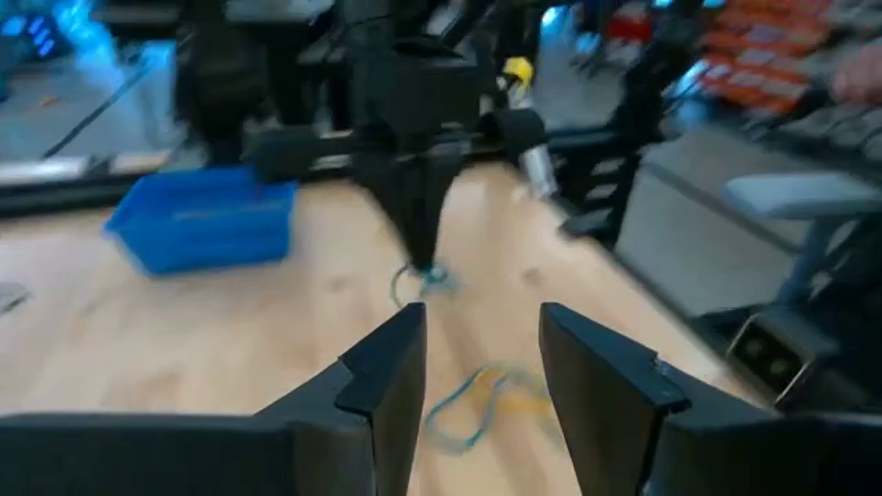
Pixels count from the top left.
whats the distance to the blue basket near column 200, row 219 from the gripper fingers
13.8 inches.
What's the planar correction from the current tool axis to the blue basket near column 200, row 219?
Left: 8.6 inches; down: 1.9 inches.
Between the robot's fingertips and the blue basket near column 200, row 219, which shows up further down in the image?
The robot's fingertips.
